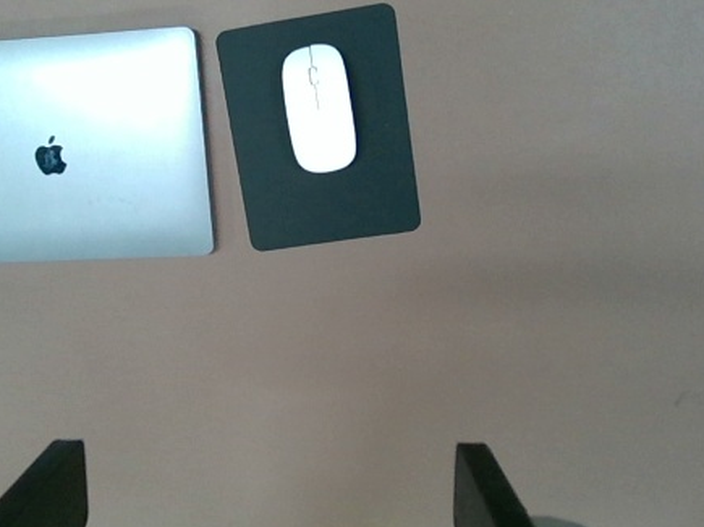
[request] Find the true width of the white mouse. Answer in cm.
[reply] 5.7 cm
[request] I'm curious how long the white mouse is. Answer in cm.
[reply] 11.4 cm
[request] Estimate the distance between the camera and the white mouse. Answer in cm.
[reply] 56.2 cm
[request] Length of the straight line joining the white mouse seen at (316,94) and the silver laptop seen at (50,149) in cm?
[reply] 25.9 cm
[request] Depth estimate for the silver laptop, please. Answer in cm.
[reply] 59.7 cm
